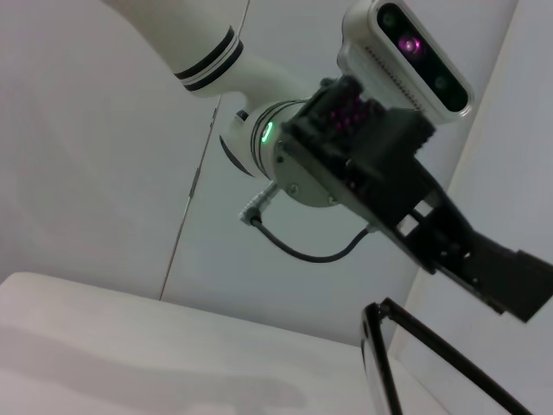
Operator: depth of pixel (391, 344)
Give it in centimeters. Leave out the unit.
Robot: 84.6
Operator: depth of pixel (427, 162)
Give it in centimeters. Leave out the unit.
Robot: 80.3
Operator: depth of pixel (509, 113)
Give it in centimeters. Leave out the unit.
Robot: 72.9
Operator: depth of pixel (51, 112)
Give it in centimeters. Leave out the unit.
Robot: 68.3
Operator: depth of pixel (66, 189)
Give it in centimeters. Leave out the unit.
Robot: 70.5
